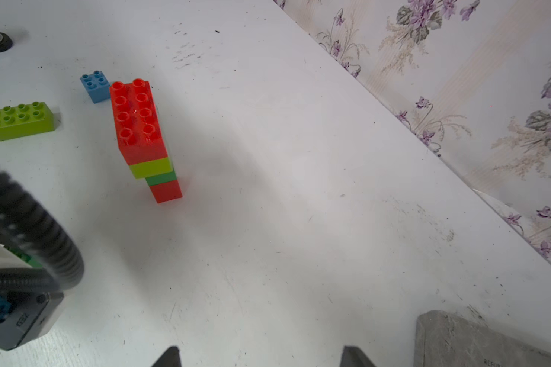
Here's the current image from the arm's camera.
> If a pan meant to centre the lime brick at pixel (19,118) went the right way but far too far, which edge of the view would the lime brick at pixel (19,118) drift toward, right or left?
right
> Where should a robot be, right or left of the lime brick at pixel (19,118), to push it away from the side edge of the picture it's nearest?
left
